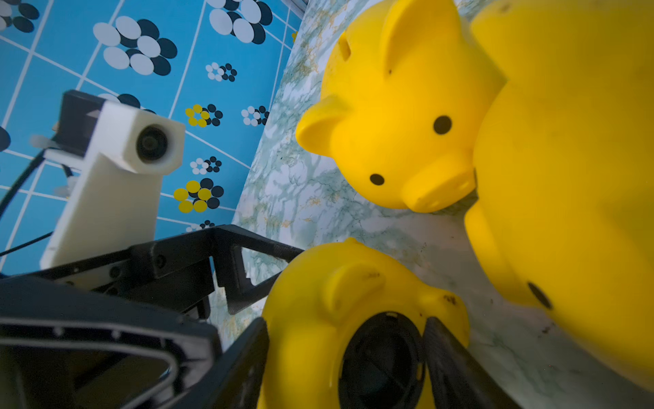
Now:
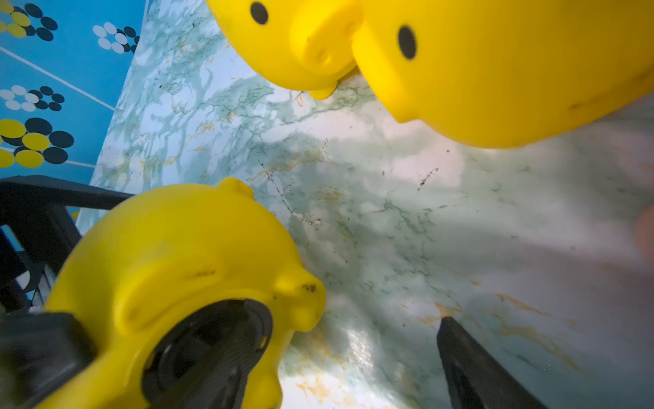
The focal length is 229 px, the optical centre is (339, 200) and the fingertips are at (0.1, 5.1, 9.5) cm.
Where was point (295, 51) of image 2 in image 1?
[406, 202]
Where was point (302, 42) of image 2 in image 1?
[413, 200]
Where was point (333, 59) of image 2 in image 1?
[440, 203]
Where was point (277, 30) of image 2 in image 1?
[391, 188]
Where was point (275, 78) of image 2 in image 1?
[381, 202]
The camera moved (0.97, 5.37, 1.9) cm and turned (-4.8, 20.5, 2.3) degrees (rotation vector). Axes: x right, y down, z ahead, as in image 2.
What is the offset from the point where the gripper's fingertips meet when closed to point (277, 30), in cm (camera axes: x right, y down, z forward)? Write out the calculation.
Same point in image 1: (391, 188)
Lens distortion: small
Corrected for the turn = (391, 188) rotated by (4.8, -20.5, -2.3) degrees = (307, 168)
Parallax in y = 168 - 30 = 138 px
Pixels from centre = 168 - 200 = -32 px
Depth = (focal length * move down - pixels from centre * move ahead) / parallax = (229 * 5.37 - (-32) * 1.9) / 138 = (1229.73 - (-60.8)) / 138 = 1290.53 / 138 = 9.4 cm
Right of the camera: about -2.5 cm
Down from the camera: about -6.5 cm
Offset = (right, down, depth) - fingertips = (-2.5, -6.5, 9.4) - (0.1, 5.1, 9.5) = (-2.6, -11.6, -0.1) cm
If I closed now, would that point be between the fingertips? no
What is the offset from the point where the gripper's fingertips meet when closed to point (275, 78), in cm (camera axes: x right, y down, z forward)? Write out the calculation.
Same point in image 1: (381, 202)
Lens distortion: small
Corrected for the turn = (381, 202) rotated by (4.8, -20.5, -2.3) degrees = (298, 183)
Parallax in y = 183 - 78 = 105 px
Pixels from centre = 183 - 200 = -17 px
Depth = (focal length * move down - pixels from centre * move ahead) / parallax = (229 * 5.37 - (-17) * 1.9) / 105 = (1229.73 - (-32.3)) / 105 = 1262.03 / 105 = 12.0 cm
Right of the camera: about -3.4 cm
Down from the camera: about -6.0 cm
Offset = (right, down, depth) - fingertips = (-3.4, -6.0, 12.0) - (0.1, 5.1, 9.5) = (-3.5, -11.1, 2.5) cm
If I closed now, would that point be between the fingertips? no
